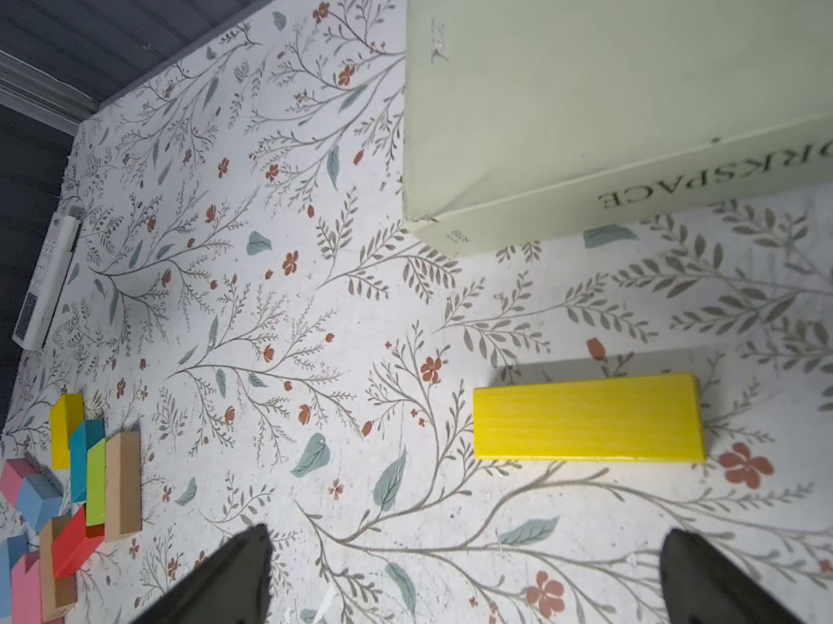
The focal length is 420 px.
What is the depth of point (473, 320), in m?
0.21
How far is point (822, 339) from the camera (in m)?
0.14
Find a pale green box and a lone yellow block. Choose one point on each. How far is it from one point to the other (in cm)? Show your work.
Pale green box: at (603, 81), depth ~ 15.5 cm
Lone yellow block: at (585, 418), depth ~ 16.2 cm
Offset in the image plane ~ 11.9 cm
Depth offset = 16.2 - 15.5 = 0.7 cm
Distance = sqrt(offset in the image plane**2 + depth offset**2) = sqrt(11.9**2 + 0.7**2) = 11.9 cm
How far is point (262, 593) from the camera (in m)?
0.09
